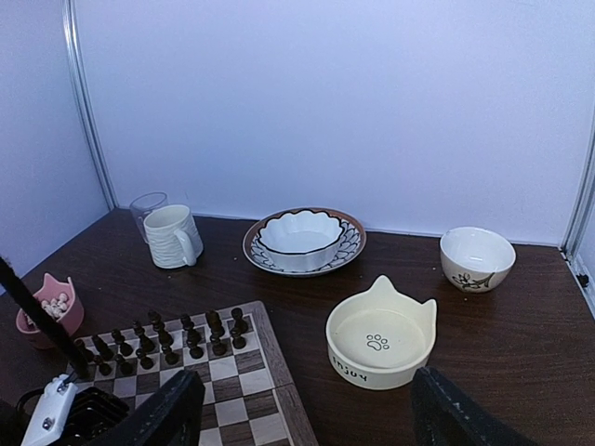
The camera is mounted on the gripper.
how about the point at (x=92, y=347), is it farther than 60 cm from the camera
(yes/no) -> no
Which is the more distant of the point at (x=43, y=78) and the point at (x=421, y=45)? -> point at (x=43, y=78)
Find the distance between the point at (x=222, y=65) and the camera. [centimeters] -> 56.3
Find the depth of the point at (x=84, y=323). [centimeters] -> 41.1
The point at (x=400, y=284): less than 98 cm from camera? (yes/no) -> yes
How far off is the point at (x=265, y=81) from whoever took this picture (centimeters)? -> 55.5
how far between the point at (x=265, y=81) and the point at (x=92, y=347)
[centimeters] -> 53.1
